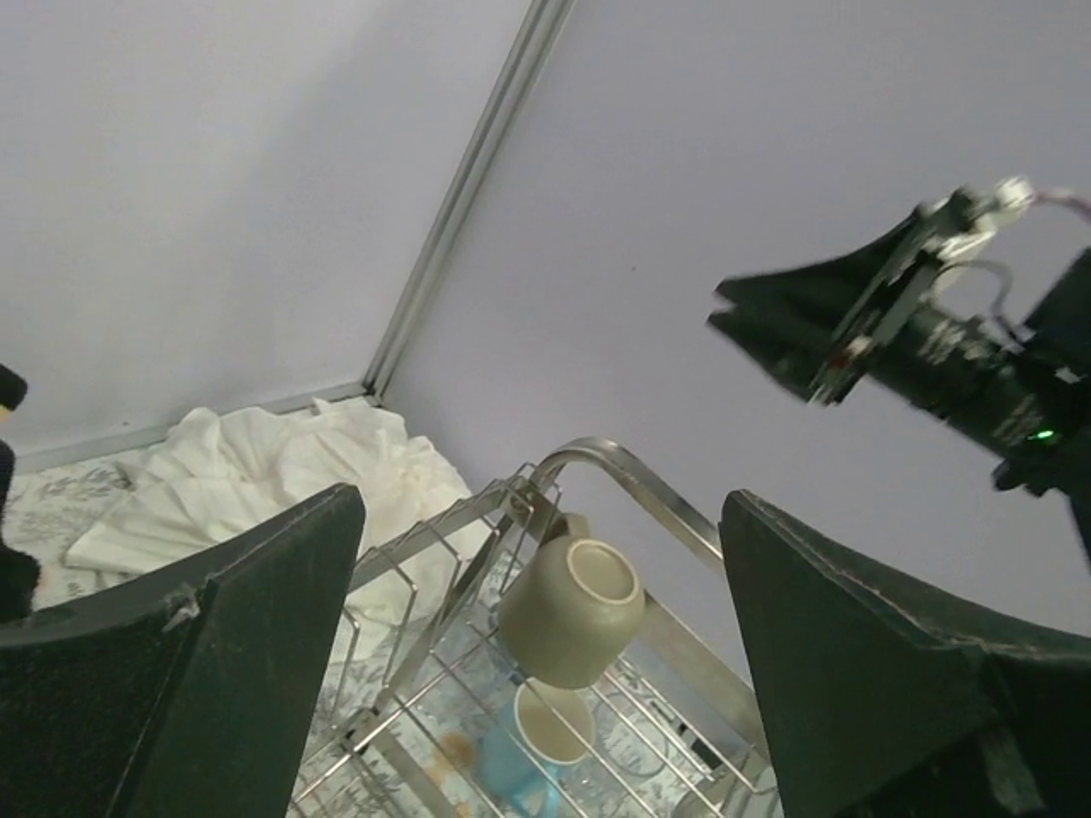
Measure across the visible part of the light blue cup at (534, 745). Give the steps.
True span ≈ 8.0 cm
Edges: (495, 725), (572, 765)
Span in pixels = √((572 − 495)² + (765 − 725)²) = 87 px
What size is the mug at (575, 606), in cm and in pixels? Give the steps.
True span ≈ 7.5 cm
Edges: (525, 673), (617, 551)
Span in pixels = √((617 − 525)² + (673 − 551)²) = 153 px
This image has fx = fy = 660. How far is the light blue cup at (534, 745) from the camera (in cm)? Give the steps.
Depth = focal length × true span ÷ span in pixels = 660 × 8.0 ÷ 87 = 60.7 cm
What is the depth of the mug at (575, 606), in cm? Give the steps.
Depth = focal length × true span ÷ span in pixels = 660 × 7.5 ÷ 153 = 32.4 cm
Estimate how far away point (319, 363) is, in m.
0.92
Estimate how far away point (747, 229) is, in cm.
68.4
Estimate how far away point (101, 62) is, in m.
0.48
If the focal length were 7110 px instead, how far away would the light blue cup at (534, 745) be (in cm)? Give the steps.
Depth = focal length × true span ÷ span in pixels = 7110 × 8.0 ÷ 87 = 653.8 cm
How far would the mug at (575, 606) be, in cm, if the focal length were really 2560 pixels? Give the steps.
Depth = focal length × true span ÷ span in pixels = 2560 × 7.5 ÷ 153 = 125.5 cm
